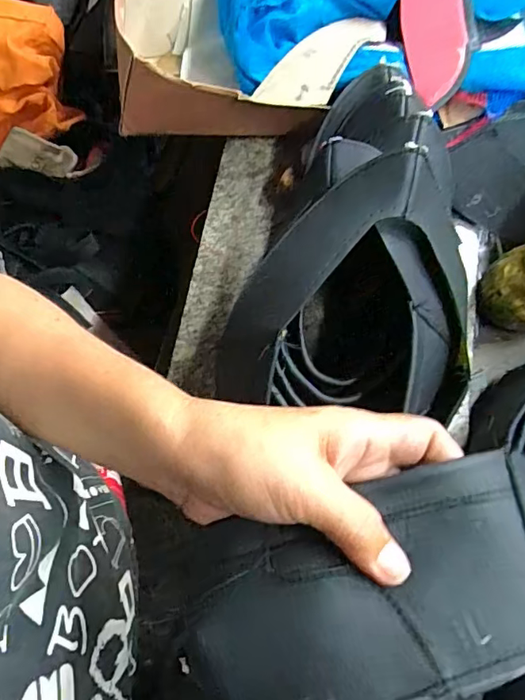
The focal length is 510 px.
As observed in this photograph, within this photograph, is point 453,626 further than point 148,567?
No

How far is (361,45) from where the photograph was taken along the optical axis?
499mm

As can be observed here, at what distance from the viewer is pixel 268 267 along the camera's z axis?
39.0 cm

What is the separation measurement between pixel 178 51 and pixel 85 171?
22.1 centimetres

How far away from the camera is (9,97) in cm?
67.2

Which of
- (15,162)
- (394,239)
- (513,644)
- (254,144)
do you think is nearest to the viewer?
(513,644)

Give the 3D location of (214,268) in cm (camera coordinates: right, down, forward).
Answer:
(-5.0, -8.1, 49.7)

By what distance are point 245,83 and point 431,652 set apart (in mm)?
480

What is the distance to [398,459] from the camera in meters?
0.24

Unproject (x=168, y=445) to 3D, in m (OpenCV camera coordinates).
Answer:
(-0.042, 0.042, 0.219)

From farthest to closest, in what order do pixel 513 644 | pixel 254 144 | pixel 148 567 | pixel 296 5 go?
pixel 254 144 → pixel 296 5 → pixel 148 567 → pixel 513 644

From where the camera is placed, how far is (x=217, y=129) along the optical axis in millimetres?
501

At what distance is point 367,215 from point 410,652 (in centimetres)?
26.7

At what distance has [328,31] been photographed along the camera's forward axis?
51.5 cm

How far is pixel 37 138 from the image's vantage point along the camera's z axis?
0.69 metres

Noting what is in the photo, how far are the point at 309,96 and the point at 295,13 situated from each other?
0.08m

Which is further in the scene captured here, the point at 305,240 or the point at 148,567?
the point at 148,567

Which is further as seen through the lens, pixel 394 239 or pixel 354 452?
pixel 394 239

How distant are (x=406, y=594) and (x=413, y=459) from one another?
0.186ft

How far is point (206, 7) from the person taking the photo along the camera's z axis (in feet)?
1.88

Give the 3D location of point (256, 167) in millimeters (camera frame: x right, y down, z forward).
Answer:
(-9, -195, 538)

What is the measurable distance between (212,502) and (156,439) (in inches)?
1.46

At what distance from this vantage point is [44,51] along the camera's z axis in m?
0.68
